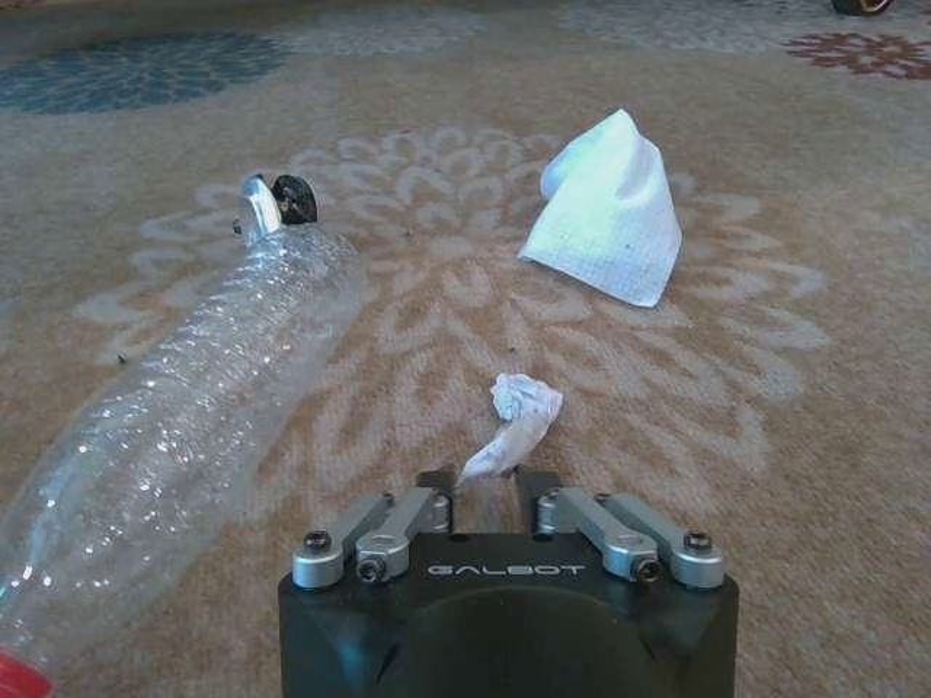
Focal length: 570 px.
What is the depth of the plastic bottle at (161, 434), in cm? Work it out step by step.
Real size ~ 6.7 cm
Edges: (102, 391), (242, 494)
Size in the image = sqrt((242 - 102)**2 + (494 - 391)**2) = 174 px
Distance from the camera = focal length * real size / size in the image = 570 * 6.7 / 174 = 21.9 cm
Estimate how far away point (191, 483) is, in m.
0.212
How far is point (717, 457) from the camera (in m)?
0.246
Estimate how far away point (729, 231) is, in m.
0.388
